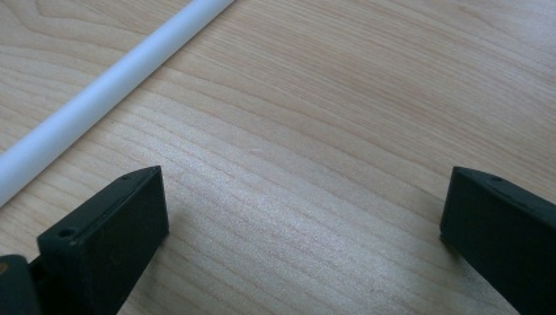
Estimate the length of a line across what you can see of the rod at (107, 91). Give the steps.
Actual span ≈ 1.2 cm
Edges: (96, 79), (117, 103)
Span in pixels = √((117 - 96)² + (103 - 79)²) = 32 px
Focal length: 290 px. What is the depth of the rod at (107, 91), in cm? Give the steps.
Distance = focal length × actual span / span in pixels = 290 × 1.2 / 32 = 10.9 cm
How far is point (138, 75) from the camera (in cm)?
12.1
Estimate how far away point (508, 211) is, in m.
0.063
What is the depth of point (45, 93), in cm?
12.4
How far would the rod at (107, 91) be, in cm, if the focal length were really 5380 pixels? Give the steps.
Distance = focal length × actual span / span in pixels = 5380 × 1.2 / 32 = 201.8 cm
